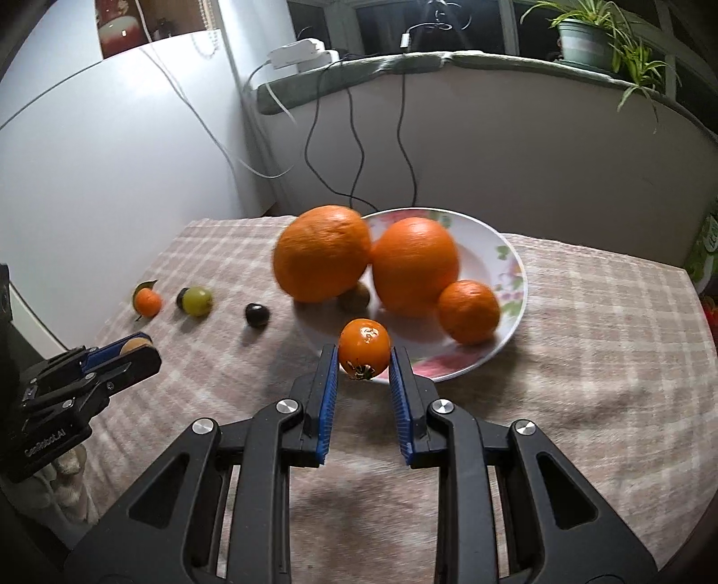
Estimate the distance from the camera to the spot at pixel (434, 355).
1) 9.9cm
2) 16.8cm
2
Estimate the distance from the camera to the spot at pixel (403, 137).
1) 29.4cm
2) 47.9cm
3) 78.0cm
2
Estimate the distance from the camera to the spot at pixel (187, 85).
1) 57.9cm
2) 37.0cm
2
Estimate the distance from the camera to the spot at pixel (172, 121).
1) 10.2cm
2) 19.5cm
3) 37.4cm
3
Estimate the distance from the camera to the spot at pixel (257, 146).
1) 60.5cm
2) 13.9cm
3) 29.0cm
1
